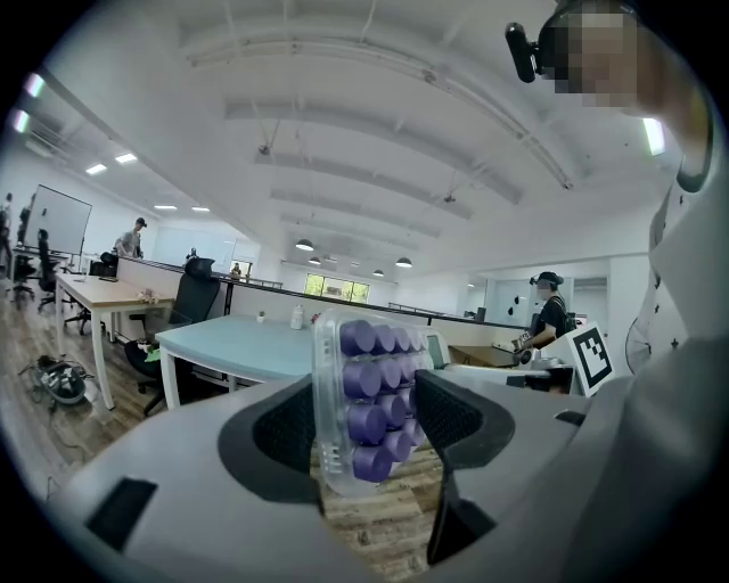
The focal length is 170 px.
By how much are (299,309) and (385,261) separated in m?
5.97

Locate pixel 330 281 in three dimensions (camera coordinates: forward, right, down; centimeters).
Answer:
(648.9, -131.2, -28.5)

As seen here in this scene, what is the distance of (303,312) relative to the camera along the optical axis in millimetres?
1212

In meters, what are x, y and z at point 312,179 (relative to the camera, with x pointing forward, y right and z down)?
(3.555, -1.235, -2.591)

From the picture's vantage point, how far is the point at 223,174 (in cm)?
222.9

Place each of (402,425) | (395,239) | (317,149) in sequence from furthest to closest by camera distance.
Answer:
(395,239) > (317,149) > (402,425)

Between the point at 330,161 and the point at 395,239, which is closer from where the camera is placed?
the point at 330,161

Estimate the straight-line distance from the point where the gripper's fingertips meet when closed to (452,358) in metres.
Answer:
1.83

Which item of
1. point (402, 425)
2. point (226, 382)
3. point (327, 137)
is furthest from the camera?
point (327, 137)

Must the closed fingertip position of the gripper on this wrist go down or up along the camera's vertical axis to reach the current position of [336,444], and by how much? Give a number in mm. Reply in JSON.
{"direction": "down", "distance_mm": 18}

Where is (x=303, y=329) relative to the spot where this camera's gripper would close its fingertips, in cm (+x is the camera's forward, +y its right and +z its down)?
(108.5, -45.6, 24.2)

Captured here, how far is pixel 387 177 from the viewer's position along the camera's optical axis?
3.36 metres

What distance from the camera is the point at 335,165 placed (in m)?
3.21

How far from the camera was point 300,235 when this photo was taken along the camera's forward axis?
239.34 inches

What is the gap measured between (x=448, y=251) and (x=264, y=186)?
5.60 meters

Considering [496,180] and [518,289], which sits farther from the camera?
[518,289]

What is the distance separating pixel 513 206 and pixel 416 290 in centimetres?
392.5

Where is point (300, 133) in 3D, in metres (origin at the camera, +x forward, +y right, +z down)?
(2.058, -1.022, -2.451)

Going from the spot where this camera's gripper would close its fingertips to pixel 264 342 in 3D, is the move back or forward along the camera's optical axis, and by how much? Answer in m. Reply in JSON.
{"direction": "forward", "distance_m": 0.685}

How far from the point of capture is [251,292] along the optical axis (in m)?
1.23

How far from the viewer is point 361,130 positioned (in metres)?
1.99

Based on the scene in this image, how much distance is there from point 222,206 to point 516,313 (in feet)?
24.69

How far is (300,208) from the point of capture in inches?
184.30

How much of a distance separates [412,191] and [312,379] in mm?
4354

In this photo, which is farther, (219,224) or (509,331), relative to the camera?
(219,224)

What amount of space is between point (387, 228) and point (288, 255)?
394.2 cm

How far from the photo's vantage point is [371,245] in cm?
644.8
